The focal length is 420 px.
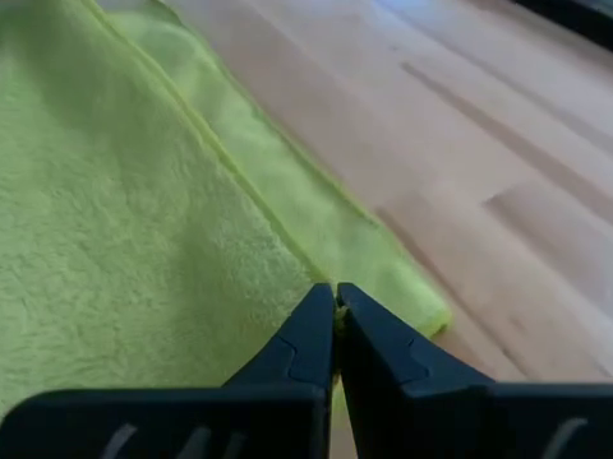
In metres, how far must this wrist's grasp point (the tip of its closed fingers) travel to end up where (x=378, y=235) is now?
0.074

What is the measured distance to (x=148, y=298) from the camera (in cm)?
15.1

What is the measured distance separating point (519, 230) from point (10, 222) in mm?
218

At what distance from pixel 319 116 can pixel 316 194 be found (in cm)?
6.4

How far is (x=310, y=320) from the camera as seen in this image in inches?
3.24

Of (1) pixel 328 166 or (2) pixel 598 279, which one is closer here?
(2) pixel 598 279

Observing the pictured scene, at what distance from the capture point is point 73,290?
152mm

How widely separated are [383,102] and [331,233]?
4.24 inches

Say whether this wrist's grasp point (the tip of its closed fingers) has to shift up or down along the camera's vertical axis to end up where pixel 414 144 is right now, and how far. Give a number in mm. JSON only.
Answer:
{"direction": "up", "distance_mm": 64}

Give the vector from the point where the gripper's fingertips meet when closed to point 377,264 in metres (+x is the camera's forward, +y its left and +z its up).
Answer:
(0.057, -0.020, 0.005)

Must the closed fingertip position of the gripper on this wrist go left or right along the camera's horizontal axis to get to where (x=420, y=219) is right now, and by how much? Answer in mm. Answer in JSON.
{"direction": "right", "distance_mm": 43}

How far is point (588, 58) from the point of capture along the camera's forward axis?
0.283m

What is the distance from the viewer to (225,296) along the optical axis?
149 mm

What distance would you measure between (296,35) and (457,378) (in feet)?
0.912

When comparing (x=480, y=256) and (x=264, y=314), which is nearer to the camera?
(x=264, y=314)

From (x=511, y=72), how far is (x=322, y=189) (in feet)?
0.551

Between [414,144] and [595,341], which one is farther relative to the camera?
[414,144]

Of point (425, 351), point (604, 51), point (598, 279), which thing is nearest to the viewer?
point (425, 351)

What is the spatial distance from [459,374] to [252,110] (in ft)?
0.631

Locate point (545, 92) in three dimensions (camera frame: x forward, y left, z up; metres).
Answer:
(0.256, -0.147, 0.084)

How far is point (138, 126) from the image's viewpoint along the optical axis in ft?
0.633

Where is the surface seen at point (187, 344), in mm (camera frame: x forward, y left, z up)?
(142, 41, -40)

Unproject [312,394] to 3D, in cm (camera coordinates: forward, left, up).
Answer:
(3.6, 0.0, -1.4)

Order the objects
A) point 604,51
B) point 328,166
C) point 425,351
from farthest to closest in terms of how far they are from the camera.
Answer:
1. point 604,51
2. point 328,166
3. point 425,351

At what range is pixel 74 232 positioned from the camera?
16.7 cm

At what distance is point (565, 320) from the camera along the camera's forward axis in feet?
0.522

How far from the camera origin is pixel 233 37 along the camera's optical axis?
285 millimetres
